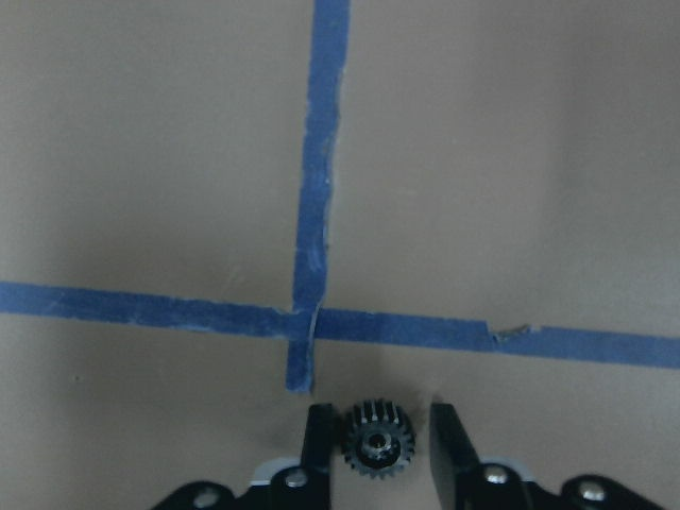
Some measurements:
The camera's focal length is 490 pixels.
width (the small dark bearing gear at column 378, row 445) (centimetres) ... 2
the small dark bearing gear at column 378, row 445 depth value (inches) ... 6
